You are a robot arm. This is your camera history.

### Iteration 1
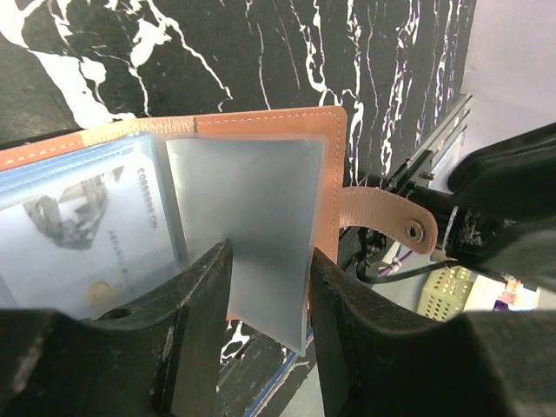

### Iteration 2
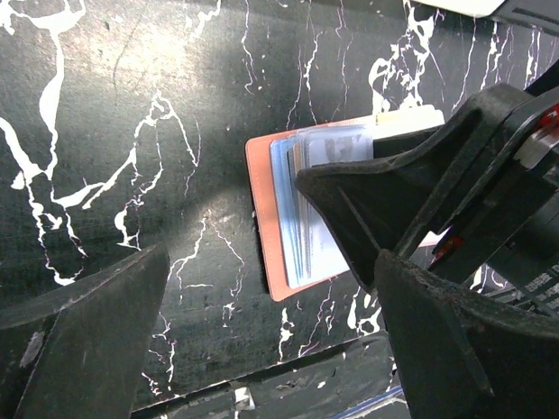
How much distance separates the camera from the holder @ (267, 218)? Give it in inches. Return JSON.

{"estimate_in": 8.5}

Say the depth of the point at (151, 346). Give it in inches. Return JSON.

{"estimate_in": 7.8}

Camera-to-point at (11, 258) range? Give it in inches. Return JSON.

{"estimate_in": 6.0}

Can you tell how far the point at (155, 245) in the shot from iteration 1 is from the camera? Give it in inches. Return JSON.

{"estimate_in": 5.2}

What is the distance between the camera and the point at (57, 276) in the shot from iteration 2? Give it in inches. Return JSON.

{"estimate_in": 6.5}

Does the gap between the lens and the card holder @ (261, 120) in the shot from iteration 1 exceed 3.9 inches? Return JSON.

{"estimate": true}

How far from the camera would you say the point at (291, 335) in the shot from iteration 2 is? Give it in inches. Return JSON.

{"estimate_in": 9.9}

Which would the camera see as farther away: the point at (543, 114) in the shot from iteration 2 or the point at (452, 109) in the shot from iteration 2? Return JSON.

{"estimate": "point at (452, 109) in the shot from iteration 2"}

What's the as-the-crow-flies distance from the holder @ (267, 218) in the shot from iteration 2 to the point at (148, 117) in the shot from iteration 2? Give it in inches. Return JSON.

{"estimate_in": 3.5}

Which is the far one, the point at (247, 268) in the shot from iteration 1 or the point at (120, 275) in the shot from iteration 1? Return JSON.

{"estimate": "point at (247, 268) in the shot from iteration 1"}

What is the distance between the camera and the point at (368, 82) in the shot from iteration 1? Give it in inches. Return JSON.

{"estimate_in": 10.5}

